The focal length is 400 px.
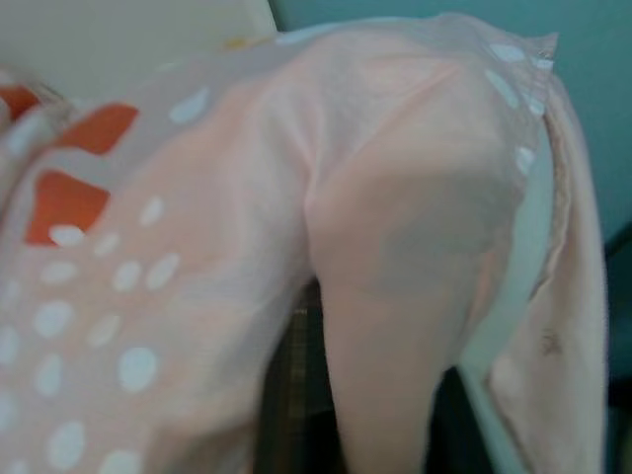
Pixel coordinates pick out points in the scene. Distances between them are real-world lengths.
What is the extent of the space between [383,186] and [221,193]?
43 mm

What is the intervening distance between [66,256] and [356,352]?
0.098 meters

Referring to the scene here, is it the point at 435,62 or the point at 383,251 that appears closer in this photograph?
the point at 383,251

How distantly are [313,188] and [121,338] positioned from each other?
0.189 feet

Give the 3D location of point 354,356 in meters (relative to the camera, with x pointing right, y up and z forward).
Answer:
(0.006, -0.021, 0.066)

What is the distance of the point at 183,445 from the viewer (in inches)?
3.13

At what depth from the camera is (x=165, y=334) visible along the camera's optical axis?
8.6cm

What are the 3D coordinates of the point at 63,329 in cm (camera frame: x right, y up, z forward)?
(-6.7, -2.6, 10.6)

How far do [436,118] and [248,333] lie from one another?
0.205ft

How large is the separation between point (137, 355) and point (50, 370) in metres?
0.034

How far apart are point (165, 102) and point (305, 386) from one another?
0.113 meters

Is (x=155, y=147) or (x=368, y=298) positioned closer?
(x=368, y=298)

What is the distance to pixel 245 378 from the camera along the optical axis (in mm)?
87

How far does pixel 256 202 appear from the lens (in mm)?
95

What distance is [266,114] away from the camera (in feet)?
0.332

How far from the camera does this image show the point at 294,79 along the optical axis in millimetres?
104

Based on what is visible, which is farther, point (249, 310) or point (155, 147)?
point (155, 147)

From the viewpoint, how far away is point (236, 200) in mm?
98

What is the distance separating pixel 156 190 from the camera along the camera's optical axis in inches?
4.42

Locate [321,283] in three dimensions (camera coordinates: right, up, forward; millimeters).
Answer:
(1, -11, 83)

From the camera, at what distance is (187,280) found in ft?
0.307
